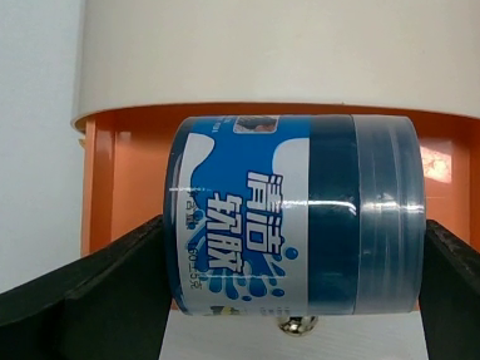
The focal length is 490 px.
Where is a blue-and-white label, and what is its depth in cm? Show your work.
Location: (243, 174)
Opposite edges: (241, 312), (243, 115)
Span in the image = sqrt((243 - 241)^2 + (312 - 115)^2) = 197 px
Actual span: about 5.5 cm
Depth = focal length * actual span / span in the image = 490 * 5.5 / 197 = 13.7 cm
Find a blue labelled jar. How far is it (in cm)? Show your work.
Location: (296, 213)
Opposite edges: (164, 215), (424, 215)
Span in the image = 424 - 164 = 260 px
Actual span: about 6.7 cm
Depth = focal length * actual span / span in the image = 490 * 6.7 / 260 = 12.6 cm
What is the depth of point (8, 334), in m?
0.067
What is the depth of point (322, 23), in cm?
17.9
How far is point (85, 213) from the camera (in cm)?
21.6
